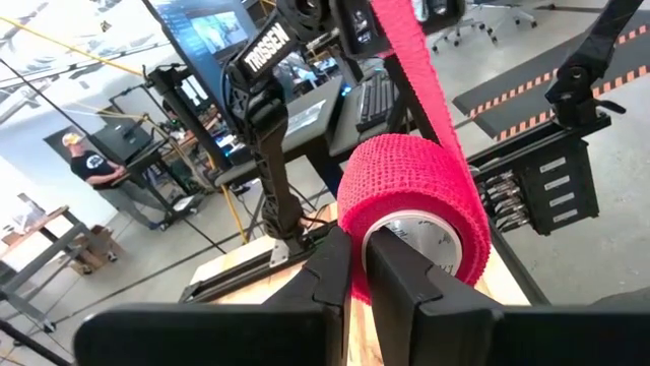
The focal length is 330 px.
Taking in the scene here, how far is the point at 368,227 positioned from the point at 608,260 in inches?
62.85

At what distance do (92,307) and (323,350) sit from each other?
14.691ft

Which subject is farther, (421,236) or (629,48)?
(629,48)

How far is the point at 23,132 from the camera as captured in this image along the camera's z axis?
432.4 cm

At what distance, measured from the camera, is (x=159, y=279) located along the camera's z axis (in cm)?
320.4

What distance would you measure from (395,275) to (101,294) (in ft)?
14.87

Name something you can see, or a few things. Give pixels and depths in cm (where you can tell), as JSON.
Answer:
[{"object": "red windings", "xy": [349, 207], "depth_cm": 9.6}, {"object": "roll", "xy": [407, 207], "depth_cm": 9.4}, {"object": "loose red strip", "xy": [407, 70]}]

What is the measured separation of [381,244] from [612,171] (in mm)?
2001

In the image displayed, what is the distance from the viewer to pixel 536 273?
1.36 m

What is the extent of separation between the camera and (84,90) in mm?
4434

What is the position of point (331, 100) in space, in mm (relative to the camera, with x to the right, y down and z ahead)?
(14, -319, 1218)

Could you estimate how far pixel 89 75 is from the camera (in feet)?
14.75

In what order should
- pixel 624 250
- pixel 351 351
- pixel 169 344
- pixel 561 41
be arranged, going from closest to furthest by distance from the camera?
pixel 169 344 < pixel 351 351 < pixel 624 250 < pixel 561 41

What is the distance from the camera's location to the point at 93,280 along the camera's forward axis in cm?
412.9

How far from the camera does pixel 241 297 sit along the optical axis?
0.76 m

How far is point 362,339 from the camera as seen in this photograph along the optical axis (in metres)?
0.51

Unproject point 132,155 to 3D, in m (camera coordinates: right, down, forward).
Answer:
(-2.284, -0.366, 3.822)

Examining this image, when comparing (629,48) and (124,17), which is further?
(124,17)
